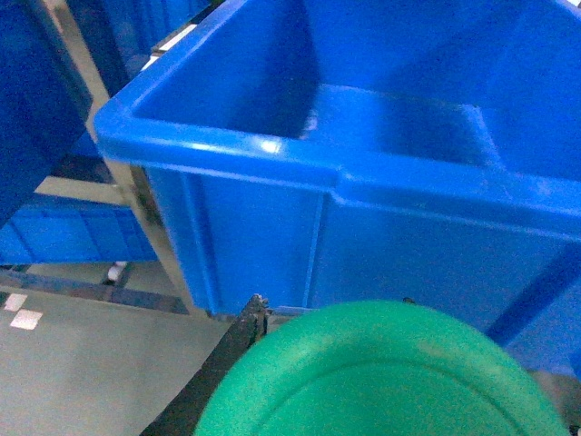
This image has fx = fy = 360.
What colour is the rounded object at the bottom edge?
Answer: Green
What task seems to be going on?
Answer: Possibly picking from or placing into a bin
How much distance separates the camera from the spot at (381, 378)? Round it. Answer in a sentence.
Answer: That's 7 centimeters.
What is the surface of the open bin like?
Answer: It is smooth and slightly shiny, with light reflecting along its rim.
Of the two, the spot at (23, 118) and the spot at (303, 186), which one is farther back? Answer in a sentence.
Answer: The spot at (23, 118) is more distant.
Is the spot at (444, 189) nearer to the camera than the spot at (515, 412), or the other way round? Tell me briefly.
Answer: the spot at (515, 412)
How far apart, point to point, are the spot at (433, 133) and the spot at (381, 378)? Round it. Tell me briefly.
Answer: Around 51 centimeters, point to point.
